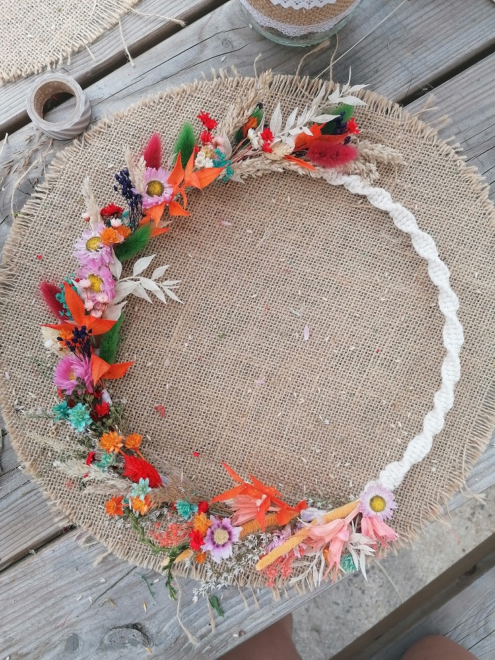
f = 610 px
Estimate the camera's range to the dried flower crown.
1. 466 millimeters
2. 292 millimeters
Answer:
1
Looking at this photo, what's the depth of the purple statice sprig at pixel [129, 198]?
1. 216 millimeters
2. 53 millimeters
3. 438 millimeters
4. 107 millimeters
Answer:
3
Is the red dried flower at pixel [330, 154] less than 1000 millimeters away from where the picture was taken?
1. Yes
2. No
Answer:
1
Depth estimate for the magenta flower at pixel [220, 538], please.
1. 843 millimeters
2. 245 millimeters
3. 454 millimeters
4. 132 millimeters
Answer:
3
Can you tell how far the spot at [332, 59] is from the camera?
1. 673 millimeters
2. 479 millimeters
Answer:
2
